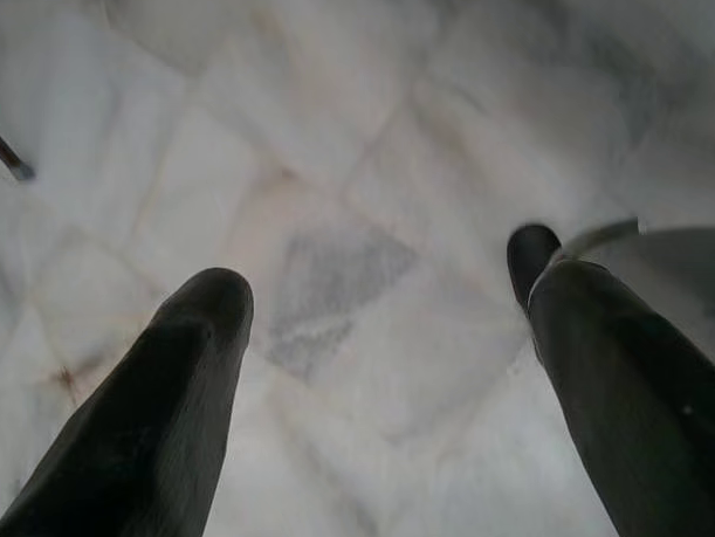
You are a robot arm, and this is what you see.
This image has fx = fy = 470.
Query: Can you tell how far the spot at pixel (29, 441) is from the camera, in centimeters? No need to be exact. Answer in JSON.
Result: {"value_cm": 73}
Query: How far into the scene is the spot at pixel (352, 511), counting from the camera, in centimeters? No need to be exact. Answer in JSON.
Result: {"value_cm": 62}
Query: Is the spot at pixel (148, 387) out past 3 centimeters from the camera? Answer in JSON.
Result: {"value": true}
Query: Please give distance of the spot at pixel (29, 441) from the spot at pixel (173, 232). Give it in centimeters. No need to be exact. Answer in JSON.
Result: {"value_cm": 42}
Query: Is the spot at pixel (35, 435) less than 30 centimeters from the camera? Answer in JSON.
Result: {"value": false}
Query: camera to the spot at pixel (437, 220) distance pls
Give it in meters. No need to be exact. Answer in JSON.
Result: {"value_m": 0.59}
